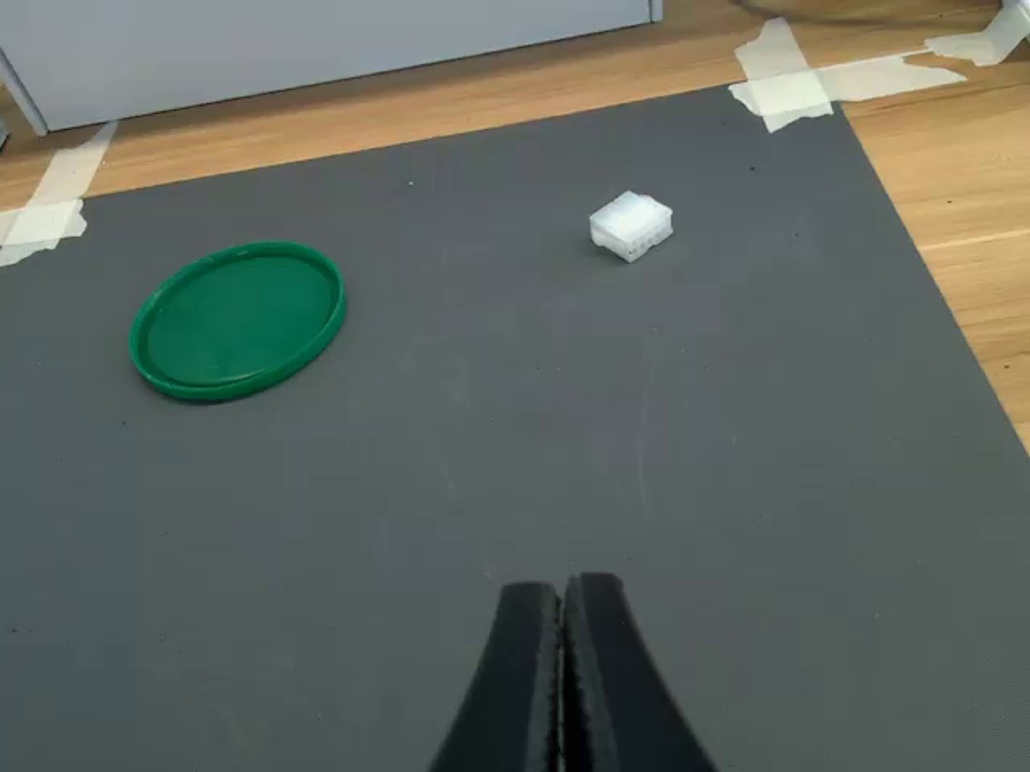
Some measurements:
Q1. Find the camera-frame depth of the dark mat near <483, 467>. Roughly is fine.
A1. 33 centimeters

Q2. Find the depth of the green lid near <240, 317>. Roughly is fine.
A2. 41 centimeters

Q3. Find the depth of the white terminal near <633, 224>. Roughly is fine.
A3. 39 centimeters

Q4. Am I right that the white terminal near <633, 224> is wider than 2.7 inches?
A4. no

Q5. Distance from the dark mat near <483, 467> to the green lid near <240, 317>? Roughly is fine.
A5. 14 centimeters

